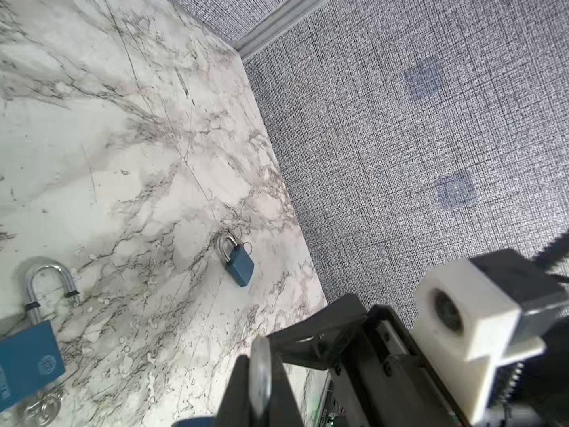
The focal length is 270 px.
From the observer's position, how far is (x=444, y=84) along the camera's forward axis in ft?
1.999

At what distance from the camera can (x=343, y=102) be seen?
0.673 metres

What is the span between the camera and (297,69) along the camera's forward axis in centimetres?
69.4

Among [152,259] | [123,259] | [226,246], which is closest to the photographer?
[123,259]

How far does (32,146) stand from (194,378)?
0.240 metres

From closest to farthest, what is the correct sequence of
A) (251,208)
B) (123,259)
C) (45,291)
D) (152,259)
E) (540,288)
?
(540,288)
(45,291)
(123,259)
(152,259)
(251,208)

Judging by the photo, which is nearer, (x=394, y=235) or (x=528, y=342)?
(x=528, y=342)

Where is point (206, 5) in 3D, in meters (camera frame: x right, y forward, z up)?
(-0.161, 0.542, 0.396)

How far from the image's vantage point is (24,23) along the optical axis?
0.212 m

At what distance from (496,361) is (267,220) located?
0.421 metres

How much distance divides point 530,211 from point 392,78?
37.6 cm

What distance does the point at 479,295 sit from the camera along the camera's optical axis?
0.405 feet

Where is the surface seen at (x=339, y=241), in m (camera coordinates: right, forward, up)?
(0.139, 0.727, -0.069)

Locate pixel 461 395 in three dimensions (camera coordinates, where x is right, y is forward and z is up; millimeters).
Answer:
(94, 157, -92)

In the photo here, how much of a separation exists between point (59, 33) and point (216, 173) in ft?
0.754

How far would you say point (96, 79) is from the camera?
0.262m

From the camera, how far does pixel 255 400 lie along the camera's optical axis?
7.0 cm

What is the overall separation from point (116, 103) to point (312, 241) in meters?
0.566

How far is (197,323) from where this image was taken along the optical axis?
0.288m

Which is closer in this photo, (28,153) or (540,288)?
(540,288)

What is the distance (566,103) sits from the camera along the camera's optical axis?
56.1 cm

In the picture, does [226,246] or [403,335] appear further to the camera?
[226,246]

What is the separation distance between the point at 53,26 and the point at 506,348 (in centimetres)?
39.8
